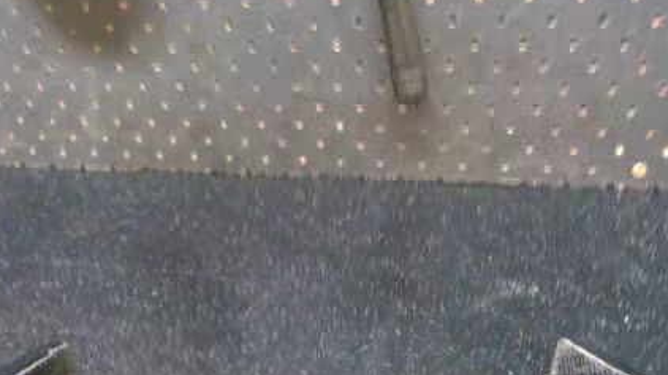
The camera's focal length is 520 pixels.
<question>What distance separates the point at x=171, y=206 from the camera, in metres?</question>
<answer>Its depth is about 0.335 metres.</answer>
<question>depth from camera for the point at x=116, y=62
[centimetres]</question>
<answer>Maybe 32.8 centimetres.</answer>
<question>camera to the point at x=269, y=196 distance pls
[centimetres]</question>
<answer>33.9 centimetres or so.</answer>
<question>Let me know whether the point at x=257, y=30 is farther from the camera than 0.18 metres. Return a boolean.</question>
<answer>true</answer>
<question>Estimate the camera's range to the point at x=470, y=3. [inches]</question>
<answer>I'd say 11.0 inches.</answer>
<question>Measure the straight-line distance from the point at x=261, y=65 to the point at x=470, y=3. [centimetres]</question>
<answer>I'd say 12.4 centimetres.</answer>
